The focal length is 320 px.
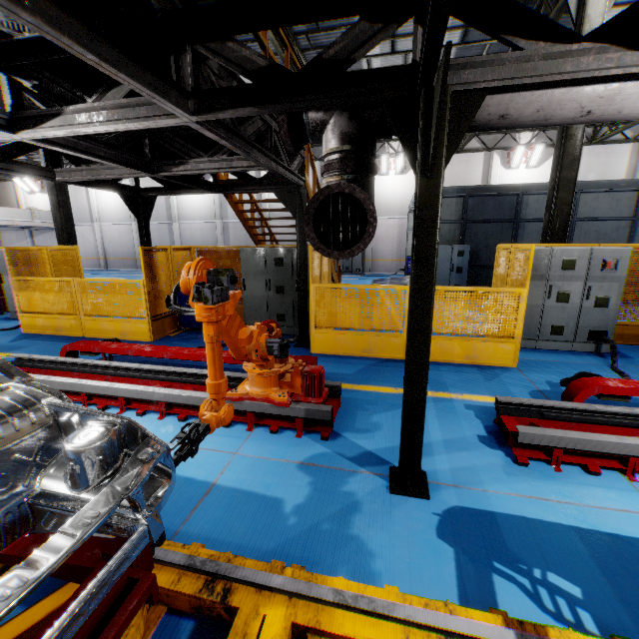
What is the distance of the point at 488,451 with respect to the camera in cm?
362

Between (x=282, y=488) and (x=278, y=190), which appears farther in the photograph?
(x=278, y=190)

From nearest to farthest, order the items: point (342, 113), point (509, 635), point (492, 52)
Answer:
1. point (509, 635)
2. point (342, 113)
3. point (492, 52)

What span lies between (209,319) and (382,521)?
7.42 feet

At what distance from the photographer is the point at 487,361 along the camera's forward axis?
20.2 ft

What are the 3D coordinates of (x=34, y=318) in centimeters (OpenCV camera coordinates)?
(-753, -4, 844)

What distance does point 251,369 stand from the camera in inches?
155

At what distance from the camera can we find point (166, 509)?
9.37ft

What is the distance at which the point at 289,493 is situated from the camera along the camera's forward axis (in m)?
3.03

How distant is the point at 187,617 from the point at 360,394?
339cm

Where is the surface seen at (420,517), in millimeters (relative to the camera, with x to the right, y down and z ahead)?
(875, 1712, 2760)

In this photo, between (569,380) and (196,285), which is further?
(569,380)

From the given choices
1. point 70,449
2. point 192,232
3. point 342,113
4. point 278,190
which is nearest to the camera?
point 70,449

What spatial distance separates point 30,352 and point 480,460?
887 centimetres

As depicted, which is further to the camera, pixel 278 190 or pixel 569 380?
pixel 278 190

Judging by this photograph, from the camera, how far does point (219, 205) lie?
83.1 ft

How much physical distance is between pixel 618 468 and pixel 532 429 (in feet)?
3.17

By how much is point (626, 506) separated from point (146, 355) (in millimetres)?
6213

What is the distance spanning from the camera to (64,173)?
18.4 ft

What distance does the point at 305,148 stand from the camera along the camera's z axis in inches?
254

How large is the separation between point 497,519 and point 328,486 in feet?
4.87

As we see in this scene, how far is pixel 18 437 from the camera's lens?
206 cm

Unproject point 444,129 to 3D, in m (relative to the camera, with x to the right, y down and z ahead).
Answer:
(0.91, -1.38, 2.32)
